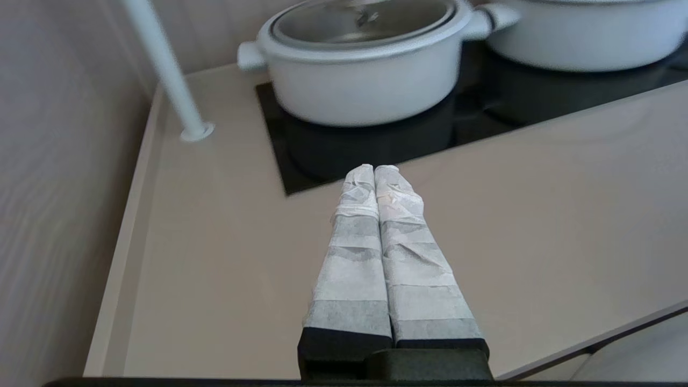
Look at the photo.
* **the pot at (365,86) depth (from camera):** 19 in
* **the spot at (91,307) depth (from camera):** 14 in
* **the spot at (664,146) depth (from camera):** 16 in
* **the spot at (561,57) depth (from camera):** 22 in
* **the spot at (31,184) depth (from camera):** 13 in
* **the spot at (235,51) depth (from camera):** 29 in
